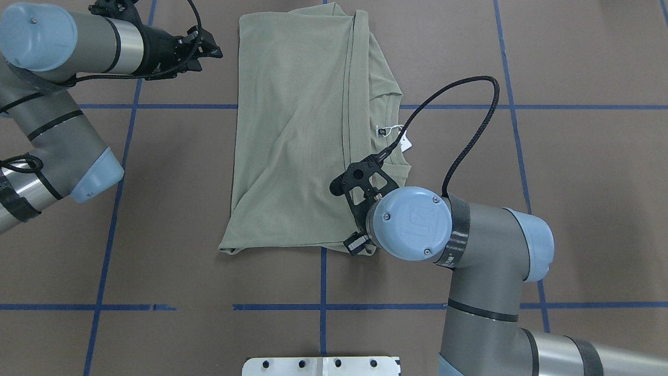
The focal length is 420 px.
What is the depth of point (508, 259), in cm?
44.9
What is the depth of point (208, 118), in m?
0.890
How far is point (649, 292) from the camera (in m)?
0.776
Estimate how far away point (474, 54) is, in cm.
94.7
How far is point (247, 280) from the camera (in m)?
0.772
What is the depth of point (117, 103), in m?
0.896
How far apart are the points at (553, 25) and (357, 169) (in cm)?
68.9
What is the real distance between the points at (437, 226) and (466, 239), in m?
0.044
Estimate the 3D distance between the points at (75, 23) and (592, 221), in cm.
91.2
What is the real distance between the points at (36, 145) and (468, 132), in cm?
74.6
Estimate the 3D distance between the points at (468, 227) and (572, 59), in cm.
69.0
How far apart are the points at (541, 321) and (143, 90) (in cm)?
90.3
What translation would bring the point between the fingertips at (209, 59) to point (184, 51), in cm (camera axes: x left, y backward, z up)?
0.7, 10.9, -1.2
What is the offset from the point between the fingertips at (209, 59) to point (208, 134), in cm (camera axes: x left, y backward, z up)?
3.1, -9.7, -13.2
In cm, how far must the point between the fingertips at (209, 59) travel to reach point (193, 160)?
20.9
